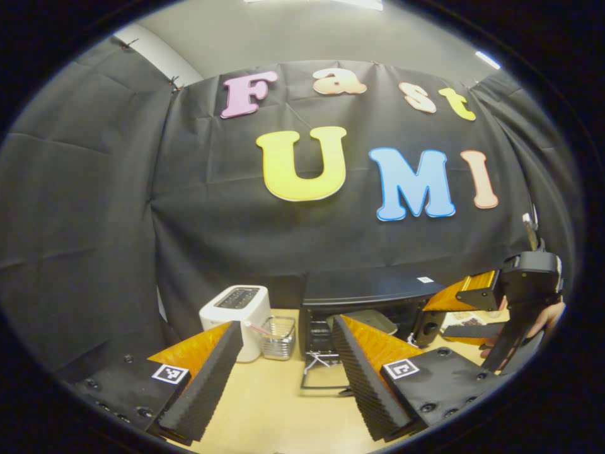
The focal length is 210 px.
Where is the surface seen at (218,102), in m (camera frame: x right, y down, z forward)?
(-0.419, -0.756, 0.806)

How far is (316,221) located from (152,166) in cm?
81.5

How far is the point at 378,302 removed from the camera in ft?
1.223

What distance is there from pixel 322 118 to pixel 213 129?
1.648ft

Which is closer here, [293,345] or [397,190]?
[293,345]

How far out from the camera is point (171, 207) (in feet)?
2.449

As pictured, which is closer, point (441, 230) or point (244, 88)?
point (441, 230)

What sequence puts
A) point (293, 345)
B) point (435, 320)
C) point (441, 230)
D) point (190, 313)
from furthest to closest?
1. point (190, 313)
2. point (441, 230)
3. point (293, 345)
4. point (435, 320)

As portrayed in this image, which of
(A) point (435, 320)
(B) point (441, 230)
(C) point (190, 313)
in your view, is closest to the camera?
(A) point (435, 320)

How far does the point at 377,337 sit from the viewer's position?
0.345ft

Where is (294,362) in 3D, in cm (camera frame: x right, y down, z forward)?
(-0.8, 39.8, 41.1)

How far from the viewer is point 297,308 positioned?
73.2 centimetres

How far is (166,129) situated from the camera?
2.556 ft

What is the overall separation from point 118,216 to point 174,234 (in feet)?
0.898

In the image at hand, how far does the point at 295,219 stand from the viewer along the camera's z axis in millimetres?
732

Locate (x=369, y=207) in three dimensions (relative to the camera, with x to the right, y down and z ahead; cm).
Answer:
(24.8, -8.0, 71.1)

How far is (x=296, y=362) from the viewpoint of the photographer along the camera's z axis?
1.359ft

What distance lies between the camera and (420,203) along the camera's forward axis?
27.13 inches

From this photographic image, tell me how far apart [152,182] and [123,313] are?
693 millimetres

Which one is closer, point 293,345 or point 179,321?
point 293,345

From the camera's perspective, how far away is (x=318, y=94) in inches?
29.81

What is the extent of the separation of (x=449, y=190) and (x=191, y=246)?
1.127 meters

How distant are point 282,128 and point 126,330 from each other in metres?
1.132
